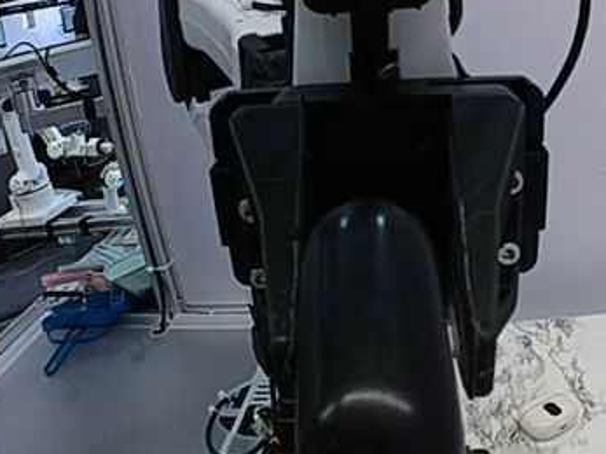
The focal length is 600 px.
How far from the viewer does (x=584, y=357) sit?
0.591 meters

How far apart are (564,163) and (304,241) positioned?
0.617 meters

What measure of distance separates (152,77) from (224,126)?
59.7 cm

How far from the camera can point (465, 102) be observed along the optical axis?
0.494 feet

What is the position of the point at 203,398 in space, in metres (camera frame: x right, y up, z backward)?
(-0.115, -0.194, -0.660)

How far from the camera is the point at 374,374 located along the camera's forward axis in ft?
0.270

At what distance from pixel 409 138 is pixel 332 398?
0.101m

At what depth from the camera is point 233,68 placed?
0.392m

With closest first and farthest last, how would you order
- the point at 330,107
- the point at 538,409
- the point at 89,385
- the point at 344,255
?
the point at 344,255 → the point at 330,107 → the point at 538,409 → the point at 89,385

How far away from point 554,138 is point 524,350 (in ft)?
0.809

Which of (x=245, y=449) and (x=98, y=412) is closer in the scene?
(x=245, y=449)

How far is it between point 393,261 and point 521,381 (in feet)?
1.794

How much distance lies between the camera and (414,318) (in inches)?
3.58

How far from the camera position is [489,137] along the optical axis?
141mm

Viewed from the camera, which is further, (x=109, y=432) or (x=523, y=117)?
(x=109, y=432)

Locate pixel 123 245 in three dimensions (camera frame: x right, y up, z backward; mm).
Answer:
(-341, -38, -1111)

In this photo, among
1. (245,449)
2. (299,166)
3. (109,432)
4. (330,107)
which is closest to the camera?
(299,166)

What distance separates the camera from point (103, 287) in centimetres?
88.9

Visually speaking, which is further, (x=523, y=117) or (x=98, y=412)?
(x=98, y=412)

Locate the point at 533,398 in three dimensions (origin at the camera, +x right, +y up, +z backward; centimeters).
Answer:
(22.5, -17.6, -55.4)

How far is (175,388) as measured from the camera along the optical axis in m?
0.688

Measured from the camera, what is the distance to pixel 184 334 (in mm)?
796

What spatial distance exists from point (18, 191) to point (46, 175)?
0.076 m
